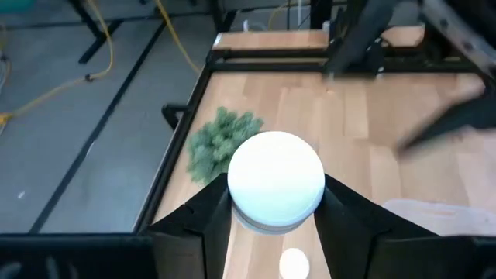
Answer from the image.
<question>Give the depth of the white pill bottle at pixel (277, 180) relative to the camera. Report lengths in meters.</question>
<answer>Approximately 0.090 meters.</answer>
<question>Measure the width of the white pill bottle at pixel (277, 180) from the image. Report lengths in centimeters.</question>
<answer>My estimate is 3.5 centimeters.</answer>
